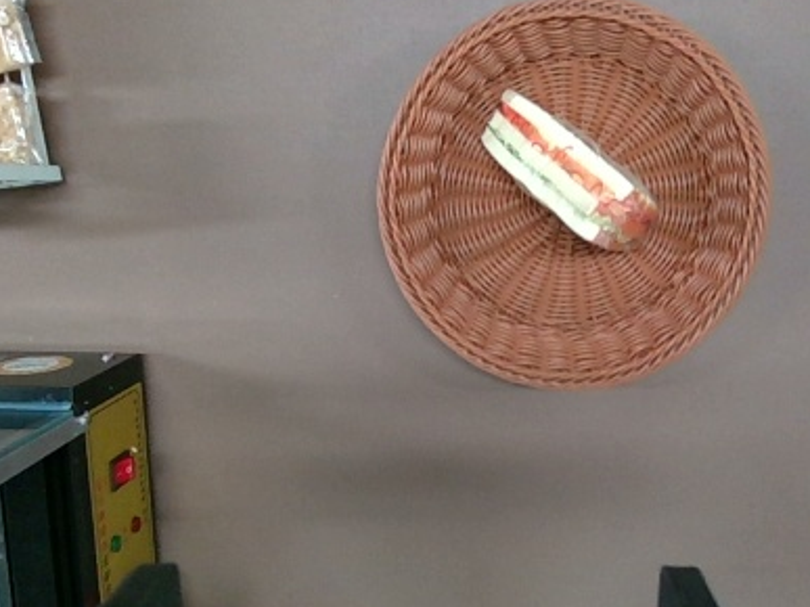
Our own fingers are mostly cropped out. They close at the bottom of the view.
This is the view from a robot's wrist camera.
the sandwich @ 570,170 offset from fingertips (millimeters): 71 to the right; 87 up; 410 forward
